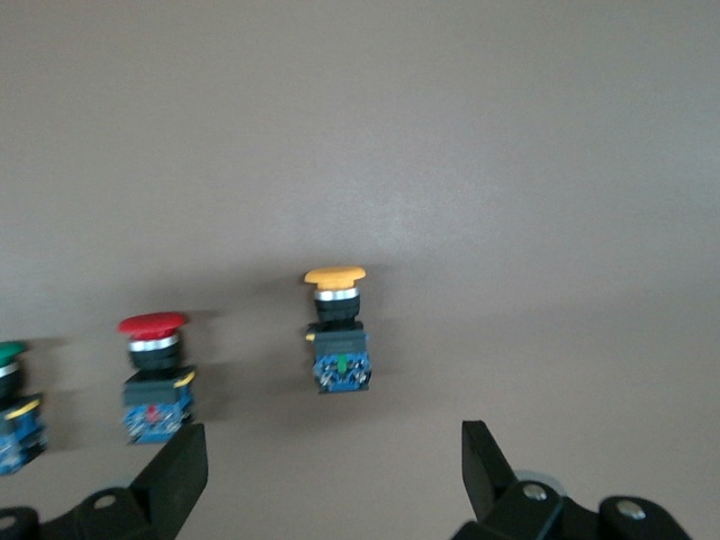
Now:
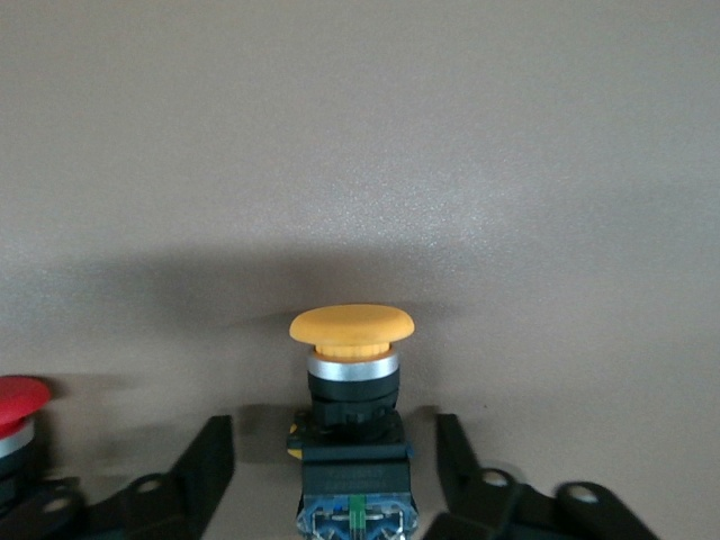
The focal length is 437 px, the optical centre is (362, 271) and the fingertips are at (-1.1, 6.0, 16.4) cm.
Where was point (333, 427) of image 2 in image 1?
[328, 322]
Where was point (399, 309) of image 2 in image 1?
[359, 267]
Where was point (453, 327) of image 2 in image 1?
[391, 277]
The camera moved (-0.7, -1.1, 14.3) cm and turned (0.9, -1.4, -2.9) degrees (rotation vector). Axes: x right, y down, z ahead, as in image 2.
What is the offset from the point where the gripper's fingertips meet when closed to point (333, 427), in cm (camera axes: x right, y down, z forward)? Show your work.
Match in image 1: (328, 322)
Lens distortion: small
Without the rotation = (328, 322) rotated by (-0.9, 1.4, 2.9) degrees = (336, 327)
Parallax in y = 327 − 427 = -100 px
Pixels from centre = 327 − 271 = 56 px
Depth = (focal length × move down − pixels from centre × move ahead) / parallax = (437 × (-1.1) − 56 × 14.3) / (-100) = (-480.7 − 800.8) / (-100) = -1281.5 / (-100) = 12.8 cm
Right of the camera = (x − centre x) × depth / focal length = (333 − 362) × 12.8 / 437 = -0.8 cm
Down from the camera = (y − centre y) × depth / focal length = (427 − 271) × 12.8 / 437 = 4.6 cm
From the fingertips = (right, down, depth) − fingertips = (-0.8, 4.6, 12.8) − (-1.1, 6.0, 16.4) = (0.3, -1.4, -3.6) cm
Is that point where the fingertips would close? maybe
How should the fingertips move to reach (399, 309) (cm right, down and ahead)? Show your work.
Match in image 1: (359, 267)
Lens distortion: small
Without the rotation = (359, 267) rotated by (-0.9, 1.4, 2.9) degrees = (370, 274)
Parallax in y = 274 − 309 = -35 px
Pixels from centre = 274 − 271 = 3 px
Depth = (focal length × move down − pixels from centre × move ahead) / parallax = (437 × (-1.1) − 3 × 14.3) / (-35) = (-480.7 − 42.9) / (-35) = -523.6 / (-35) = 15.0 cm
Right of the camera = (x − centre x) × depth / focal length = (399 − 362) × 15.0 / 437 = 1.3 cm
Down from the camera = (y − centre y) × depth / focal length = (309 − 271) × 15.0 / 437 = 1.3 cm
From the fingertips = (right, down, depth) − fingertips = (1.3, 1.3, 15.0) − (-1.1, 6.0, 16.4) = (2.4, -4.7, -1.4) cm
Is that point where the fingertips would close? no
